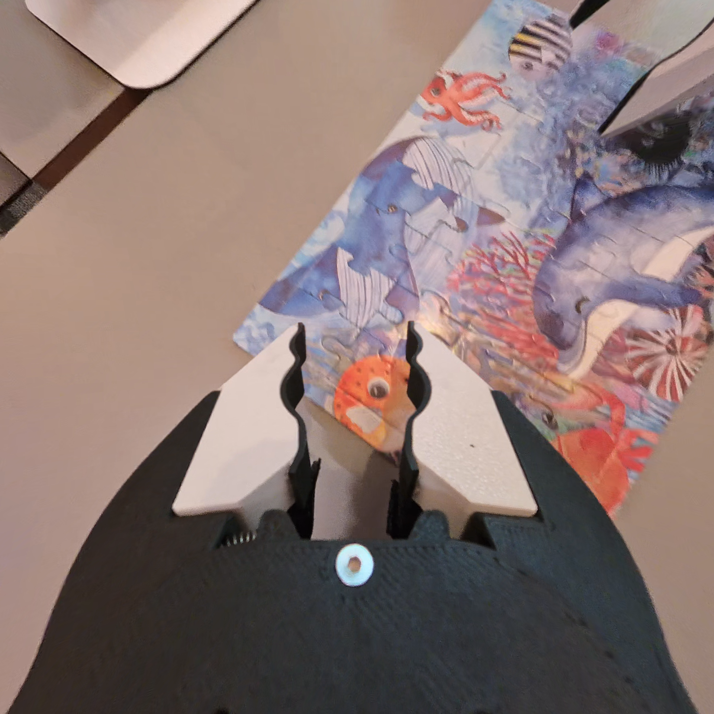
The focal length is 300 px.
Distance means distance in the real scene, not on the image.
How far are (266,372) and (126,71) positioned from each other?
275 mm

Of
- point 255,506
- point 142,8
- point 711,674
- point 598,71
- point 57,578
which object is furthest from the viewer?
point 142,8

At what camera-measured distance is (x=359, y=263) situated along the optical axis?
180 millimetres

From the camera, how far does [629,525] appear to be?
0.477 ft

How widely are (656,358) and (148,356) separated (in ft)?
0.930

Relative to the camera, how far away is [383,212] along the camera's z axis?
18.5 cm

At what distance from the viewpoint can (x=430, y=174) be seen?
0.612 ft

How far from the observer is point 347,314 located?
175 millimetres

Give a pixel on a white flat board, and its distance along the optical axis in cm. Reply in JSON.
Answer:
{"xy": [135, 38], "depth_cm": 22.0}

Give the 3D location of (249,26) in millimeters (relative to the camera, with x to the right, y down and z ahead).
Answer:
(-79, -241, 219)

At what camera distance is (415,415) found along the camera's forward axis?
0.277 ft

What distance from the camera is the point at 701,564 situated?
0.461ft

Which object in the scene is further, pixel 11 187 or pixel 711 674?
pixel 11 187

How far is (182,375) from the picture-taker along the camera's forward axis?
6.91 inches

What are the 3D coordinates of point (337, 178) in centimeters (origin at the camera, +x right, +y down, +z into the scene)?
(-1.2, -11.4, 19.1)

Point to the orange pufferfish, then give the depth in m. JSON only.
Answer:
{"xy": [370, 402], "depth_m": 0.165}

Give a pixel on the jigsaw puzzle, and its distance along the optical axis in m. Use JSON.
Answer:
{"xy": [483, 231], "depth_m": 0.178}

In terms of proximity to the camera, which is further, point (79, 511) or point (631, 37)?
point (631, 37)

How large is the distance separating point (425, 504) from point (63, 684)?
2.55 inches

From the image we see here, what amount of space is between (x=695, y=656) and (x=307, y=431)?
20.4 cm
